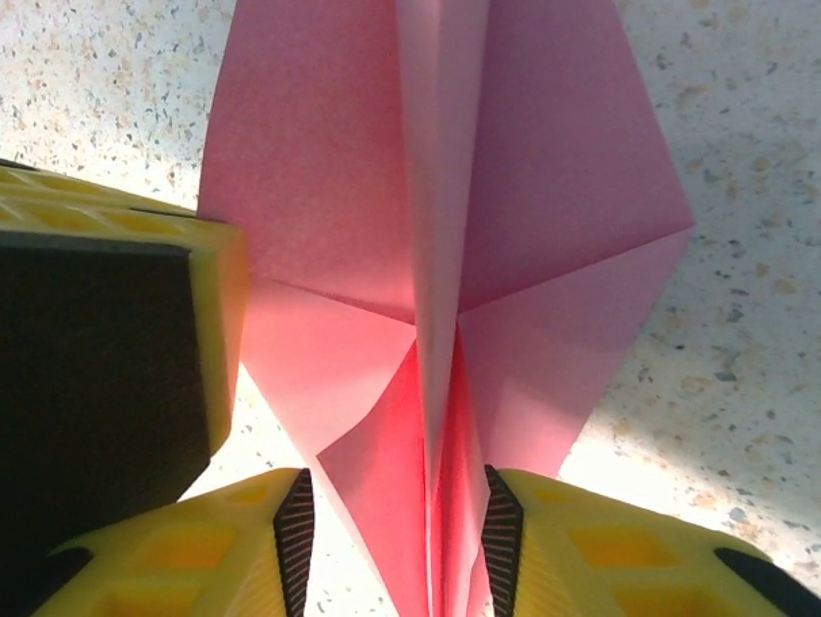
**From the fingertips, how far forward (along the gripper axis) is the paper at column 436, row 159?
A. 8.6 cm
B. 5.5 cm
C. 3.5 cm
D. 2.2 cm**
C.

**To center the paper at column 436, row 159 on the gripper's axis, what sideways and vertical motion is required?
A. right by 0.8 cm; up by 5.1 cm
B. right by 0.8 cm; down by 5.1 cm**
A.

